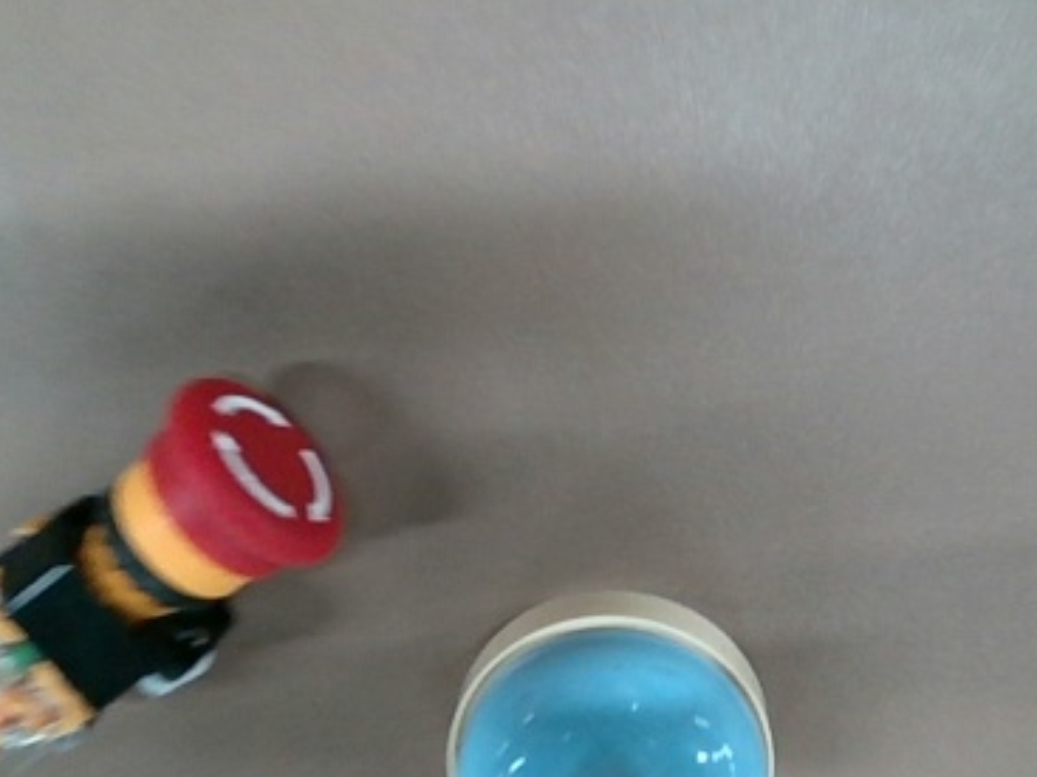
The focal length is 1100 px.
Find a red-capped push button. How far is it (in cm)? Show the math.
Location: (244, 478)
Edges: (170, 408), (321, 560)
Apparent span = √((321 - 170)² + (560 - 408)²) = 214 px
Physical span ≈ 3.7 cm
Distance from the camera = focal length × physical span / apparent span = 1100 × 3.7 / 214 = 19.0 cm
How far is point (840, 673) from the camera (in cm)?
21.8
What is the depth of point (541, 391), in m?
0.206
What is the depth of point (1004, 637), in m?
0.215
